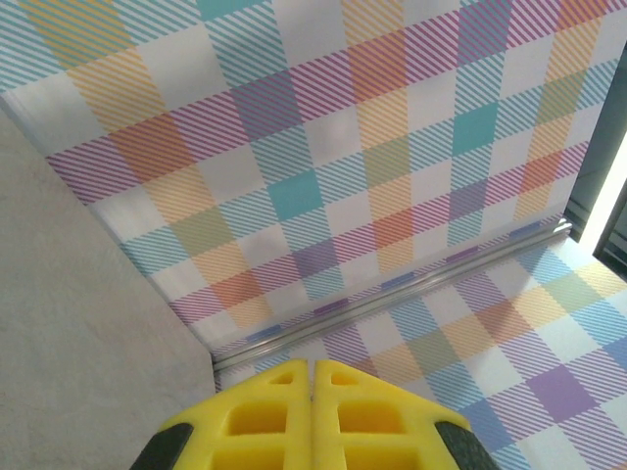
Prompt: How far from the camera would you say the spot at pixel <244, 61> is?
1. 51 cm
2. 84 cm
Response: 1

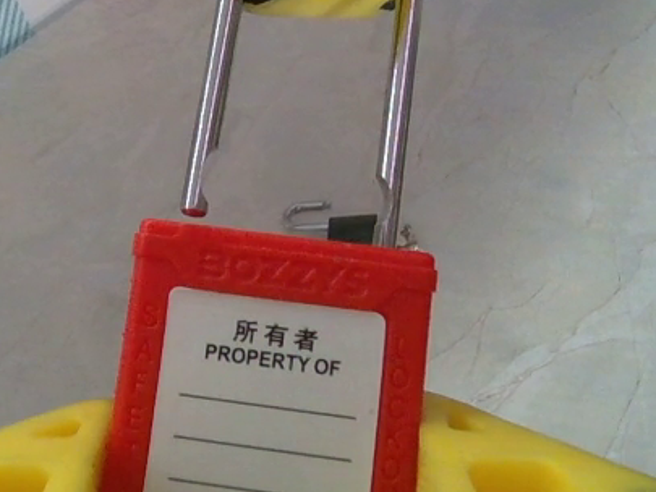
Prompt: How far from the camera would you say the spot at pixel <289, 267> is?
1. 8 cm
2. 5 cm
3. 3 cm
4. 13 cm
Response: 1

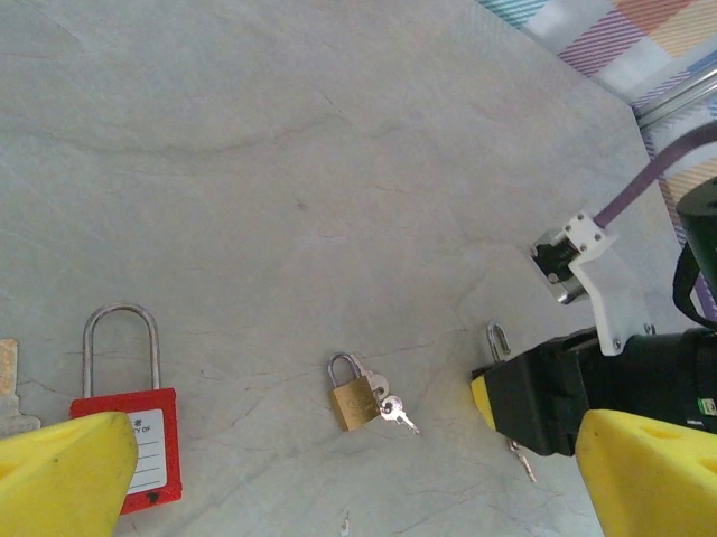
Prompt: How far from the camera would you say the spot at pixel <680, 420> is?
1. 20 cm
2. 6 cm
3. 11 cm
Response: 1

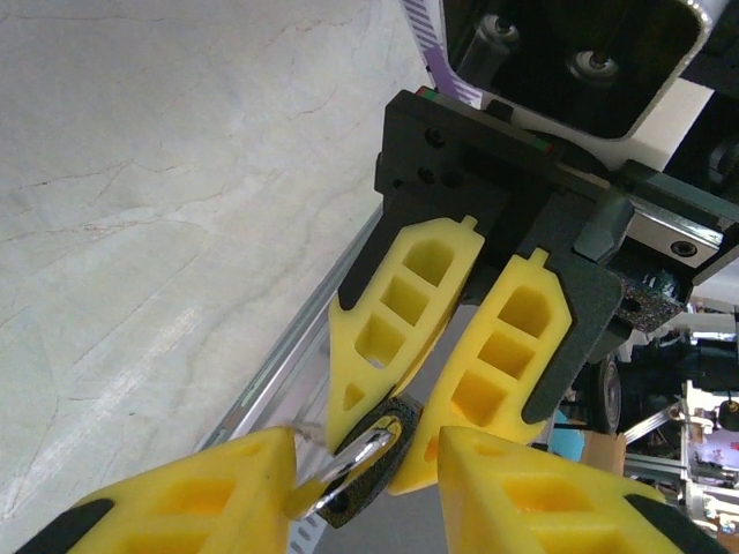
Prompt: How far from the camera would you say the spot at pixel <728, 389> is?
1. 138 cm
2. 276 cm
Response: 2

